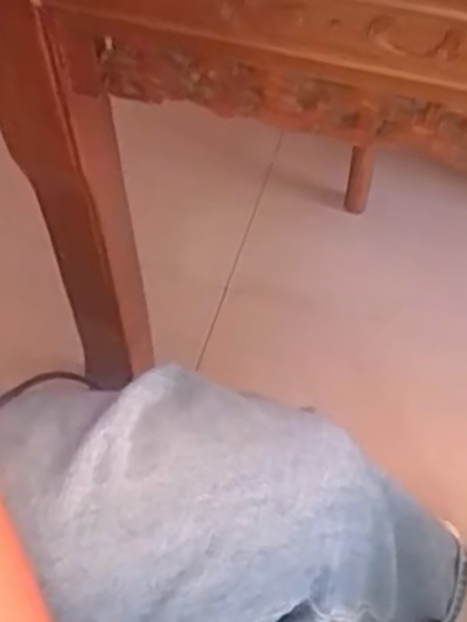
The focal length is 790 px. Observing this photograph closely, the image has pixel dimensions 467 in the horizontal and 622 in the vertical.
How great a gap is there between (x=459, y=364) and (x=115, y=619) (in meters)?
0.683

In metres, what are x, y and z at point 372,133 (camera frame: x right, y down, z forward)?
(0.094, -0.120, 0.521)

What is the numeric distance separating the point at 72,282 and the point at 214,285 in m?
0.314

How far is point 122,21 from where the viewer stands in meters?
0.494

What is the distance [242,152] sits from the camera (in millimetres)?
1159

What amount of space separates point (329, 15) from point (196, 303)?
0.639 m

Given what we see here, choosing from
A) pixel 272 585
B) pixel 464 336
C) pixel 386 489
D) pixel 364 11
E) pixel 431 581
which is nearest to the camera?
pixel 364 11

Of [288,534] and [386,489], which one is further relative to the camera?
[386,489]

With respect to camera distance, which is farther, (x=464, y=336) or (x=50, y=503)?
(x=464, y=336)

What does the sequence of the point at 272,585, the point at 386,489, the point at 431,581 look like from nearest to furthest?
the point at 272,585, the point at 386,489, the point at 431,581

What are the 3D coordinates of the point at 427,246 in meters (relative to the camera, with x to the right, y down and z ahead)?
(0.275, -0.091, 1.100)

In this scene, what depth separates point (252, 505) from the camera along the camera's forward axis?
1.506ft

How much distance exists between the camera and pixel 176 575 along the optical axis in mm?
450

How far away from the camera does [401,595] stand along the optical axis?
0.665 metres

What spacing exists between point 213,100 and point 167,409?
8.41 inches

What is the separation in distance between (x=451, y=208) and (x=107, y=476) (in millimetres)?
830

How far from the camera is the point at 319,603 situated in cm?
49.9

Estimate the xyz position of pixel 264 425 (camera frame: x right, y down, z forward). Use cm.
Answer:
(1.9, 6.8, 48.2)

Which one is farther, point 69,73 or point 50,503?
point 69,73

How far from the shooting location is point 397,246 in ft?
3.630

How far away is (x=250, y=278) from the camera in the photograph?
1081 mm

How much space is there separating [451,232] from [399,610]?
0.587 m

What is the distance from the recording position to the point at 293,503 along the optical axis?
465 millimetres
